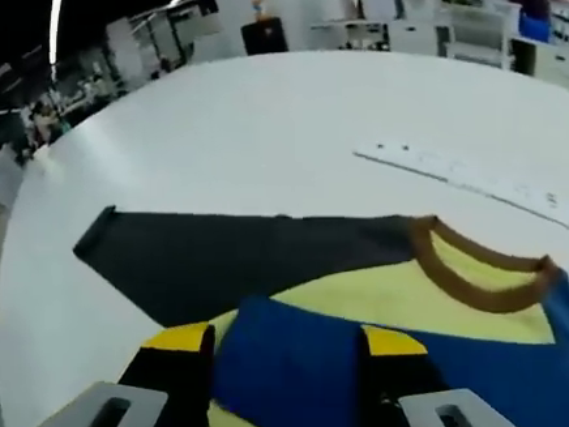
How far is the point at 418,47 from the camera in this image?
1.616m

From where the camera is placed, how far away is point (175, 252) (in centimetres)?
26.7

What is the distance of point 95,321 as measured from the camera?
214 millimetres

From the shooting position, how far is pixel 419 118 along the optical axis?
373mm

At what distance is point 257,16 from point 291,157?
2529mm

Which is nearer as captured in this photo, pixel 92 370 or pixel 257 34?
pixel 92 370

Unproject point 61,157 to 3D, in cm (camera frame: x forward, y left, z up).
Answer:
(74.6, 80.2, 19.2)

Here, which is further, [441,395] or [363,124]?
[363,124]

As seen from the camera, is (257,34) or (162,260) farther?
(257,34)

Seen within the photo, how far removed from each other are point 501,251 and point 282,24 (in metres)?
2.679

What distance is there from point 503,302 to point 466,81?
0.542 m

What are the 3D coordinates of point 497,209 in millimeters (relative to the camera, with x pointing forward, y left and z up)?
(214, -210, 1)

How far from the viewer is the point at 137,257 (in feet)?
0.894

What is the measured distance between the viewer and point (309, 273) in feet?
0.714

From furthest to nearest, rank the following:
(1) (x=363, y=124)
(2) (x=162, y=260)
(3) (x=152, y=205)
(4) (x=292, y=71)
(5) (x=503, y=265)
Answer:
1. (4) (x=292, y=71)
2. (1) (x=363, y=124)
3. (3) (x=152, y=205)
4. (2) (x=162, y=260)
5. (5) (x=503, y=265)

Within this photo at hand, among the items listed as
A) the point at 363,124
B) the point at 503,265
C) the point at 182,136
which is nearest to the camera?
the point at 503,265

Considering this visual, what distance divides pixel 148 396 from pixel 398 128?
0.401 metres

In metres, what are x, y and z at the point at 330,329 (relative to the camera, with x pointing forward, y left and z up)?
(0.173, -0.031, -0.078)

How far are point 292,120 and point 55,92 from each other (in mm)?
5482

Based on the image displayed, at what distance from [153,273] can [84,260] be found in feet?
0.435

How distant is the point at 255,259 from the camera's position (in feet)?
0.791

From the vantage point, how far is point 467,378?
4.75 inches

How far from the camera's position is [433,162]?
0.942 feet
